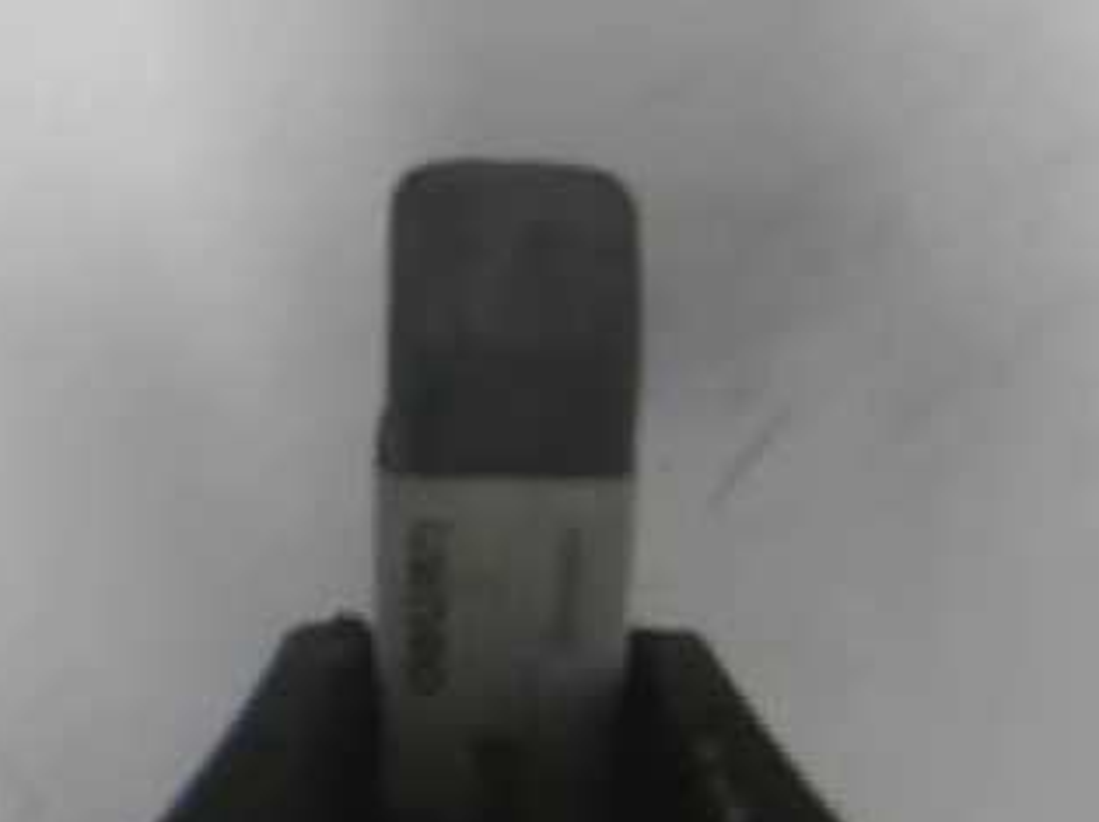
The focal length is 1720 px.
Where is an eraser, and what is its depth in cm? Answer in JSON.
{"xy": [516, 327], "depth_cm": 10.4}
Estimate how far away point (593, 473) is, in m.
0.10
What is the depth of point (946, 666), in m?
0.21
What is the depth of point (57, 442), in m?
0.20
